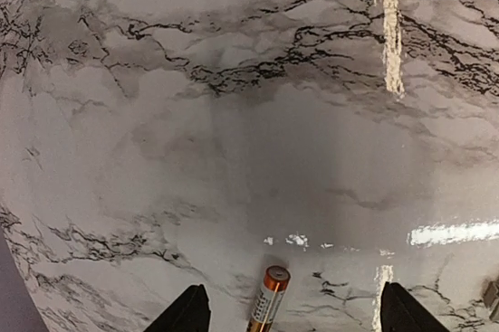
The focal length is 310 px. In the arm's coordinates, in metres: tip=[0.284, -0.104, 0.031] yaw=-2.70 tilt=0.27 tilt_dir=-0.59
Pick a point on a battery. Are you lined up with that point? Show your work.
Battery: at (272, 290)
Going straight down, the gripper lands at: (303, 260)
Offset right in the picture ≈ -0.012 m
Offset up in the picture ≈ -0.011 m
Picture right, in the arm's axes = (cos(yaw), sin(yaw)) = (cos(-2.70), sin(-2.70)) = (-0.904, -0.427)
Picture up, in the arm's axes = (-sin(yaw), cos(yaw)) = (0.427, -0.904)
Move = offset right × picture right + offset up × picture up = -0.012 × (-0.904, -0.427) + (-0.011) × (0.427, -0.904) = (0.006, 0.015) m
New position = tip + move = (0.284, -0.104) + (0.006, 0.015) = (0.290, -0.089) m
Distance to move = √(0.006² + 0.015²) = 0.016 m
Lined up (within 0.02 m)? 0.016 < 0.02, so yes
